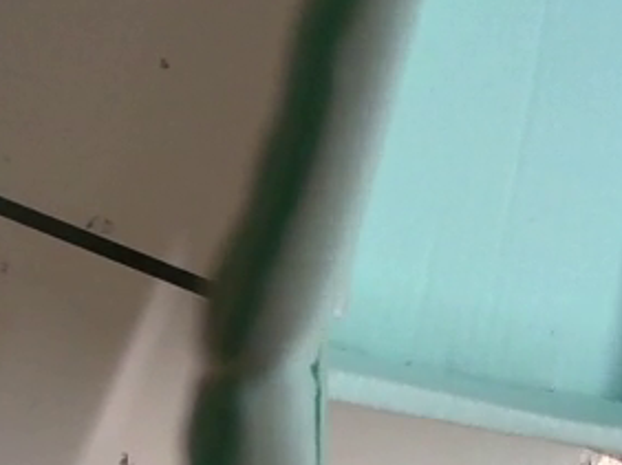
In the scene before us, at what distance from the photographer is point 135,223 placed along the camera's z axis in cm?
19.5

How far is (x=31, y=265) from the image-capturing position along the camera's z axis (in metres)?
0.189

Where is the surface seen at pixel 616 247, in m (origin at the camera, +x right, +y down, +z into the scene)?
(0.073, 0.004, 0.211)

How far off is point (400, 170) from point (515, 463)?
2.88 inches

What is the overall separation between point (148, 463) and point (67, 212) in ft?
0.190

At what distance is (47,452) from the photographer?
184 mm

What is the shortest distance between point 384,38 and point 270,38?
27mm

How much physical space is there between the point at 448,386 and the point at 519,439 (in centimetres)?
3.8

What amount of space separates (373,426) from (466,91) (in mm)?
82

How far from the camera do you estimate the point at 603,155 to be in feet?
0.700

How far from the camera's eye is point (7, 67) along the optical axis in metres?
0.195

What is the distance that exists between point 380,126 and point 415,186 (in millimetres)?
16

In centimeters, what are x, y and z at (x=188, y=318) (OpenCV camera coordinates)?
(-2.7, 1.9, 19.4)

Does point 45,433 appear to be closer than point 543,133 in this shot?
Yes

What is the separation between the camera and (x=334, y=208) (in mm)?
199

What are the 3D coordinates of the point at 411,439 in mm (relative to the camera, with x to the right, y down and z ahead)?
(23, 47, 198)

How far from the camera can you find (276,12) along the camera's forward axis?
8.19 inches

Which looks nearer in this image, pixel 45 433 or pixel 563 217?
pixel 45 433

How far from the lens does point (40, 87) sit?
195mm

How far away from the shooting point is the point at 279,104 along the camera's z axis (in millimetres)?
204
